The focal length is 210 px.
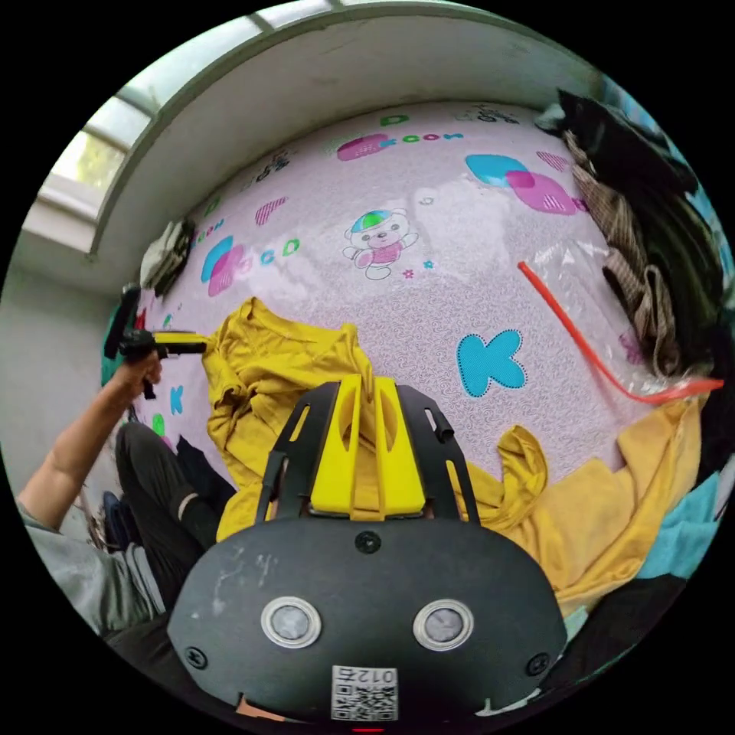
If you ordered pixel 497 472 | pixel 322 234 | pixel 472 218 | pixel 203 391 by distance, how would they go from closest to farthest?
pixel 497 472 → pixel 472 218 → pixel 322 234 → pixel 203 391

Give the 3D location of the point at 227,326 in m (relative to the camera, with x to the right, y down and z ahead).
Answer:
(-0.327, -0.113, 0.445)

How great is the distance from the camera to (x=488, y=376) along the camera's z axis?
0.284 metres

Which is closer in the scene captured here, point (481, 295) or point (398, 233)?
point (481, 295)

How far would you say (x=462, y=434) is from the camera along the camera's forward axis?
0.286 m

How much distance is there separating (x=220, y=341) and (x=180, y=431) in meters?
0.344

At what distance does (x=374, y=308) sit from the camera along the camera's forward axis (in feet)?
1.142

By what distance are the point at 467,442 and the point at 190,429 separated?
2.238 ft

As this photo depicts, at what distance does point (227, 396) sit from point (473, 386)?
434mm

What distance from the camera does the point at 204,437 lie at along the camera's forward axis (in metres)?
0.456

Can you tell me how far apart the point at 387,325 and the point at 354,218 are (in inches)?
10.21

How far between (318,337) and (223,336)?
0.888ft

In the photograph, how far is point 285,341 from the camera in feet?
1.296

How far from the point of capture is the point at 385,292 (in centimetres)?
34.6

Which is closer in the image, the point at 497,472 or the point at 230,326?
the point at 497,472

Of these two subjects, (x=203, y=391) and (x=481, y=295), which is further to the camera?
(x=203, y=391)

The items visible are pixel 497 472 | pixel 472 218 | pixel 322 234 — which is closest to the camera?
pixel 497 472

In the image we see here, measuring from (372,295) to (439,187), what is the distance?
0.296 metres

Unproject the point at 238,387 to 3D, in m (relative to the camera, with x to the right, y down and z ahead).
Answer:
(-0.234, 0.024, 0.358)

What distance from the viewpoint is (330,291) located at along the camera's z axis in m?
0.378

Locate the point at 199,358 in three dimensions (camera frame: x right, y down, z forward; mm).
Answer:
(-463, -42, 496)

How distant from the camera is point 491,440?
0.894 feet

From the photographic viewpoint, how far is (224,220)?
57.3cm
